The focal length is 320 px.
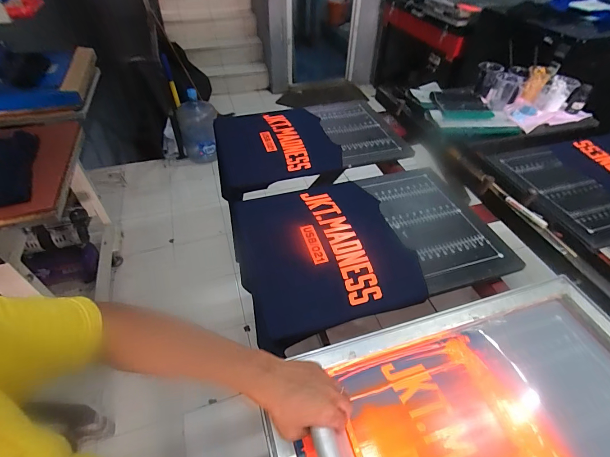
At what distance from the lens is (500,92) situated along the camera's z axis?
1192 mm

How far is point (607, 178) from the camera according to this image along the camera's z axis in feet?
3.09

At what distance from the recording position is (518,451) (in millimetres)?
469

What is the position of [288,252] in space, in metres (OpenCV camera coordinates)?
(-0.038, 0.055, 0.739)

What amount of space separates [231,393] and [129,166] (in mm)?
1572

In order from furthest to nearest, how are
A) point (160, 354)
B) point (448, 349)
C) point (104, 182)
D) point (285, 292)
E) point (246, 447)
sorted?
point (104, 182) → point (246, 447) → point (285, 292) → point (448, 349) → point (160, 354)

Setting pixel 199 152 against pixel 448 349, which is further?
pixel 199 152

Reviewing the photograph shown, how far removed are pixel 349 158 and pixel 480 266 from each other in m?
0.48

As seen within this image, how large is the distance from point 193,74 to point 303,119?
170.4 cm

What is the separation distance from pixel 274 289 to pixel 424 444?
1.225 ft

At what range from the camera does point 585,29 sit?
5.138ft

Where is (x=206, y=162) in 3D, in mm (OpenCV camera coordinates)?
(-677, -452, 2197)

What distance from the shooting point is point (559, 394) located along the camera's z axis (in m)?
0.53

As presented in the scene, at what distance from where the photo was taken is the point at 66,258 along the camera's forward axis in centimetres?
142.0

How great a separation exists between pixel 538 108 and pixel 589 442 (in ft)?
3.61

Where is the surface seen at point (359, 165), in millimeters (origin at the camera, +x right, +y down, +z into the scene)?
(166, -194, 983)

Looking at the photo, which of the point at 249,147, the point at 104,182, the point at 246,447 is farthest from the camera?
the point at 104,182

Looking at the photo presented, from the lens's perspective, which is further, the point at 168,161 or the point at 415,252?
the point at 168,161

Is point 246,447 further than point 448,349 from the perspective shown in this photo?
Yes

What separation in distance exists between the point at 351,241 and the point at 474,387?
1.199 feet

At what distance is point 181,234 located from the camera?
1.78m

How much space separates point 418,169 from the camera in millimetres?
960

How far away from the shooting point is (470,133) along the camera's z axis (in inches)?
40.94
